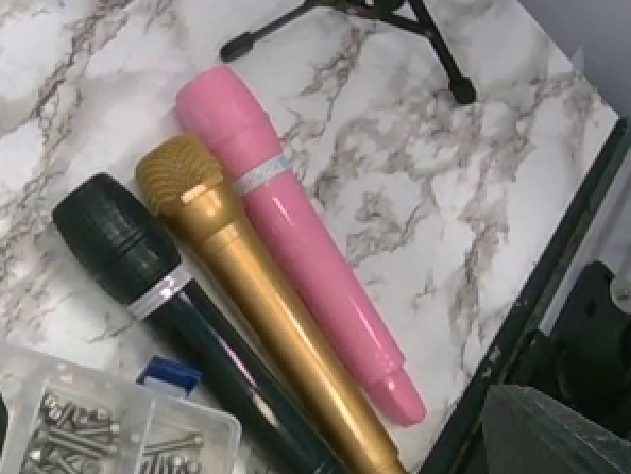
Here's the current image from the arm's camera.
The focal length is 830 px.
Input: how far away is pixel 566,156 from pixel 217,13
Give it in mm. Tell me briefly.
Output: My estimate is 308 millimeters.
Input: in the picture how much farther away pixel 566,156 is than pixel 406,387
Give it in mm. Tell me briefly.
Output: Around 198 millimeters, I think.
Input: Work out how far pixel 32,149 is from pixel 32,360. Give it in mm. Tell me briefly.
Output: It's about 116 millimeters.
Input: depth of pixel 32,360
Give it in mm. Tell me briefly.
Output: It's 397 millimeters away.
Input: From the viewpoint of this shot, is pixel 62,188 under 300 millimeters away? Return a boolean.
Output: false
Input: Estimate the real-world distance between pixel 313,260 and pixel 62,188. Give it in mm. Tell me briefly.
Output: Close to 143 millimeters.
